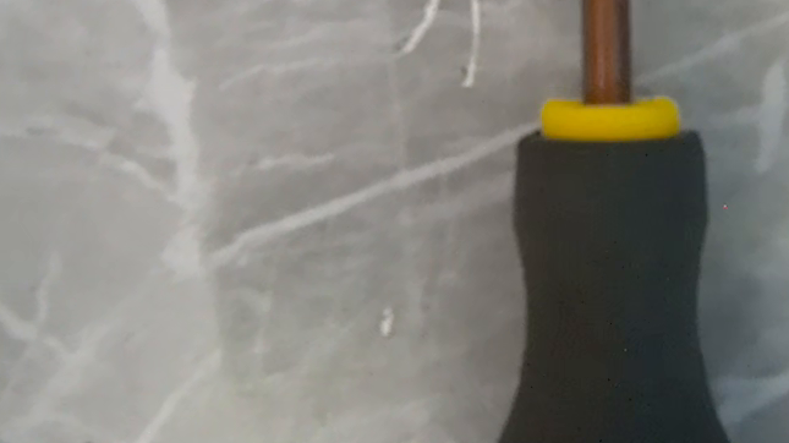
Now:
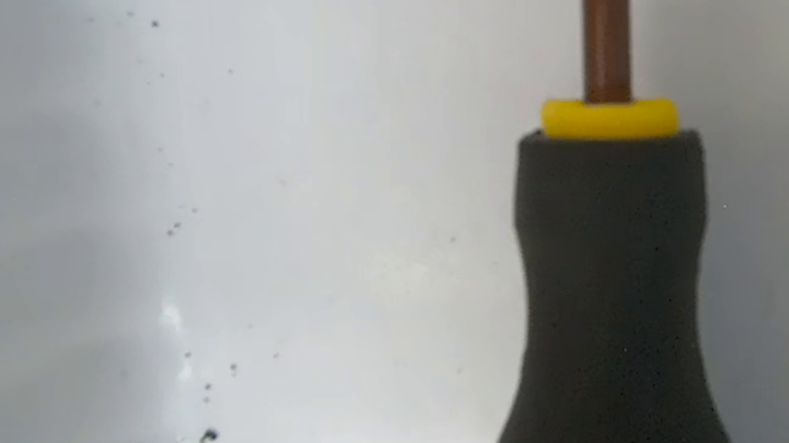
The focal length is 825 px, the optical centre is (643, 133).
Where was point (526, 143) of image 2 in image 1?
moved
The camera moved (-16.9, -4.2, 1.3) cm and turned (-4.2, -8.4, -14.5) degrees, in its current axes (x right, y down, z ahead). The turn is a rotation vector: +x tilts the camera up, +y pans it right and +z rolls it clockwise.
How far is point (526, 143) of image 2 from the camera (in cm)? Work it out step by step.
Same point in image 1: it moved, so can't triangulate
Depth ≈ 8.0 cm
